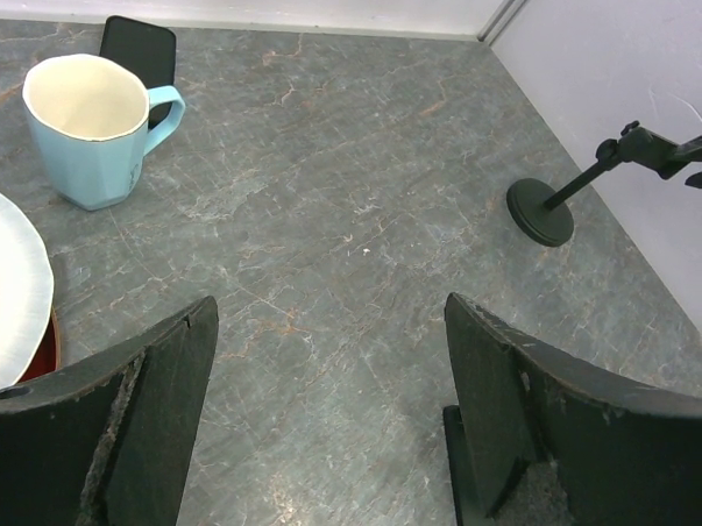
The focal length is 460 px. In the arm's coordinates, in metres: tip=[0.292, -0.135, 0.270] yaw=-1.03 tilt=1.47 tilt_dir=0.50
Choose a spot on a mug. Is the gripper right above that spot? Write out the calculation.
Mug: at (91, 125)
Where the gripper would land: (210, 445)
Offset right in the image ≈ -0.142 m
Offset up in the image ≈ 0.231 m
Image right, in the arm's axes = (cos(yaw), sin(yaw)) = (cos(-1.03), sin(-1.03)) = (0.515, -0.857)
Image up, in the arm's axes = (-sin(yaw), cos(yaw)) = (0.857, 0.515)
Move = offset right × image right + offset up × image up = -0.142 × (0.515, -0.857) + 0.231 × (0.857, 0.515) = (0.125, 0.241) m
Target = tip + move = (0.292, -0.135) + (0.125, 0.241) = (0.417, 0.106) m
Distance to move = √(0.125² + 0.241²) = 0.271 m
Lined up (within 0.02 m)? 0.271 ≥ 0.02, so no
